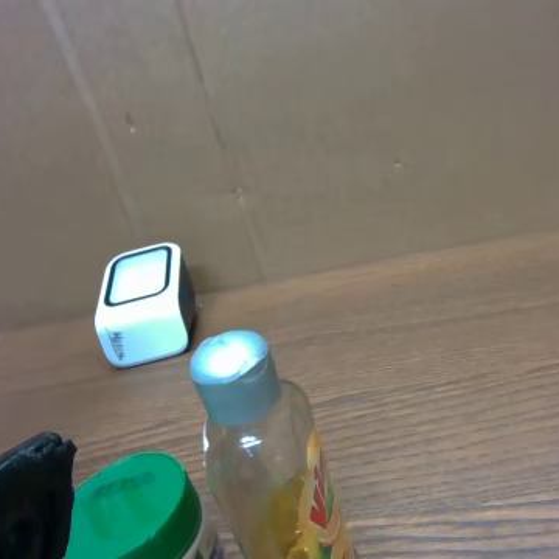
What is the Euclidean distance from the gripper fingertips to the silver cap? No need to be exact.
10cm.

